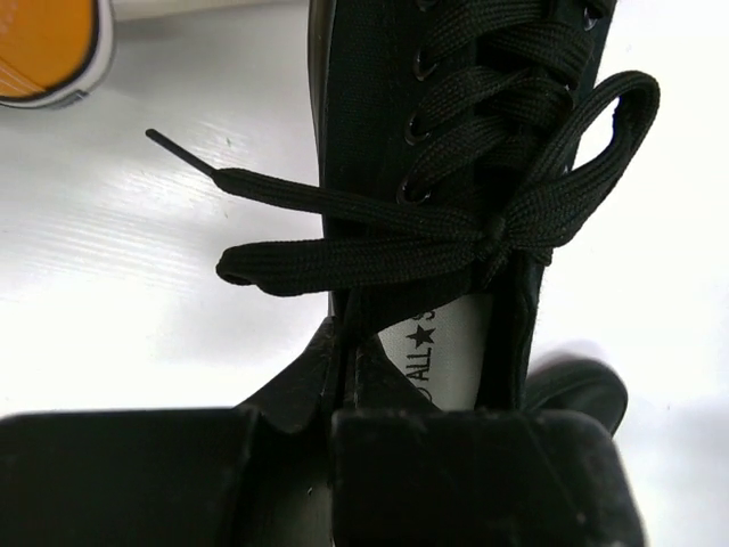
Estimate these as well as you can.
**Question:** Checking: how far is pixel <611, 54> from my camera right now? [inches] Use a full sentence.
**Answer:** Looking through the camera, pixel <611, 54> is about 13.3 in away.

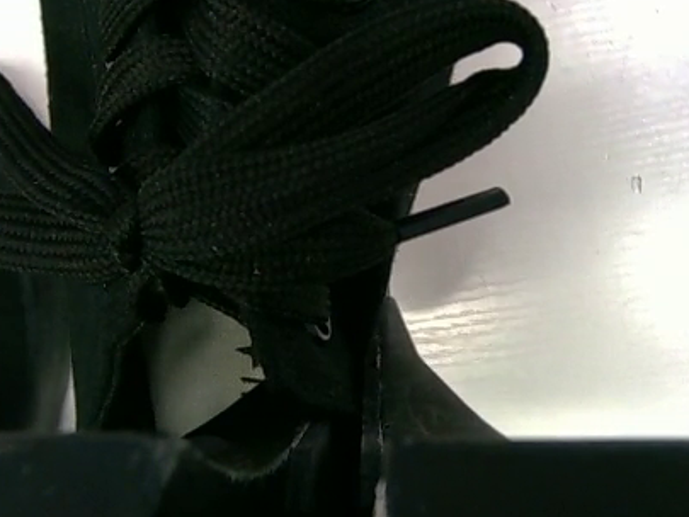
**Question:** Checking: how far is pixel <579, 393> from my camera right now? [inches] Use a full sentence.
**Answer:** Looking through the camera, pixel <579, 393> is about 9.7 in away.

